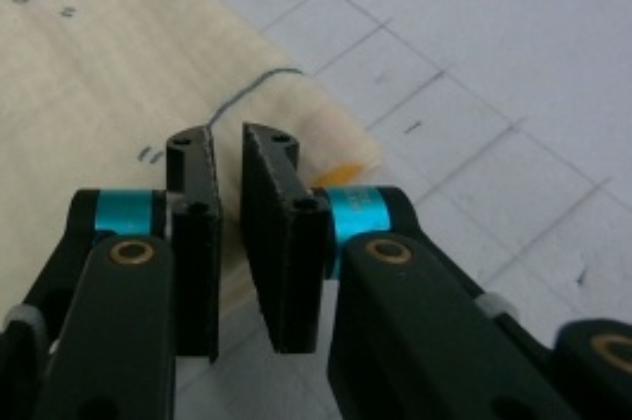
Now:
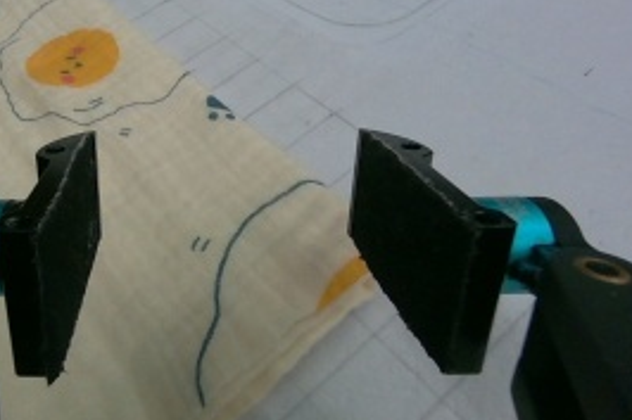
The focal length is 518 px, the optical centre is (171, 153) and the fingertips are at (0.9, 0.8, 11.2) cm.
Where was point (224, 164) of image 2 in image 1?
[181, 51]
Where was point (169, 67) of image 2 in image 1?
out of view
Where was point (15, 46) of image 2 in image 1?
out of view
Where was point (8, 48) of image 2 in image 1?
out of view
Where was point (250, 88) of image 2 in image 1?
out of view
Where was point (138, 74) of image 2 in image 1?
out of view
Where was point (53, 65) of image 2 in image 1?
out of view
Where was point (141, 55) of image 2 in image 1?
out of view
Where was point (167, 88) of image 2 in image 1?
out of view
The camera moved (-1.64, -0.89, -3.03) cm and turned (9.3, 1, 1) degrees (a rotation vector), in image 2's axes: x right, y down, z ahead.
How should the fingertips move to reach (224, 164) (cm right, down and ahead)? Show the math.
In image 1: (181, 51)
Lens distortion: small
With the camera's turn undone = (181, 51) rotated by (-9.3, -1, -1) degrees = (171, 136)
Shift in x = 171 - 224 = -53 px
Pixels from centre = 171 - 171 = 0 px
Depth = (focal length * move right - pixels from centre * move ahead) / shift = (518 * (-1.64) - 0 * (-3.03)) / (-53) = (-849.52 - 0) / (-53) = -849.52 / (-53) = 16.0 cm
Right of the camera = (x - centre x) * depth / focal length = (224 - 171) * 16.0 / 518 = 1.6 cm
Down from the camera = (y - centre y) * depth / focal length = (164 - 153) * 16.0 / 518 = 0.3 cm
Offset = (right, down, depth) - fingertips = (1.6, 0.3, 16.0) - (0.9, 0.8, 11.2) = (0.7, -0.5, 4.8) cm
If I closed now, would that point be between the fingertips? no
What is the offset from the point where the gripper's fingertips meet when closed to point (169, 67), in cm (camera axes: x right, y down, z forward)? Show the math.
In image 1: out of view, so can't triangulate
Estimated depth ≈ 19.2 cm
Right of the camera = (x - centre x) * depth / focal length = (169 - 171) * 19.2 / 518 = -0.1 cm
Down from the camera = (y - centre y) * depth / focal length = (67 - 153) * 19.2 / 518 = -3.2 cm
Offset = (right, down, depth) - fingertips = (-0.1, -3.2, 19.2) - (0.9, 0.8, 11.2) = (-1.0, -4.0, 8.0) cm
If I closed now, would that point be between the fingertips? no
